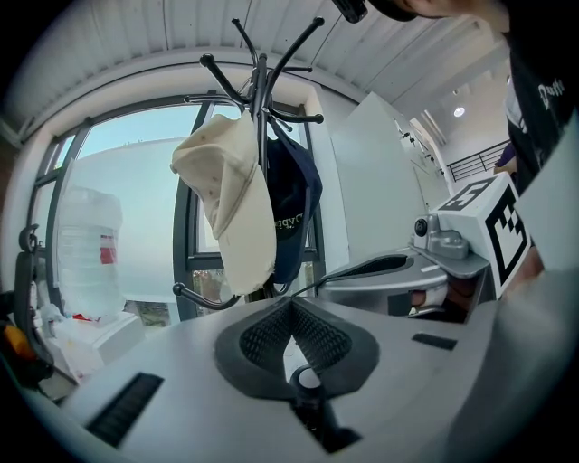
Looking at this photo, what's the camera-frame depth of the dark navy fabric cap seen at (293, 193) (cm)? 22 centimeters
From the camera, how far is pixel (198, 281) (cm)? 76 centimeters
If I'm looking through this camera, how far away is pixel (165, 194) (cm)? 71 centimeters
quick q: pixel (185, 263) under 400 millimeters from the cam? no
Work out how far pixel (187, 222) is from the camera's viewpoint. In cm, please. 71 centimeters
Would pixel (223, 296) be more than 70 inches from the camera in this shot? no
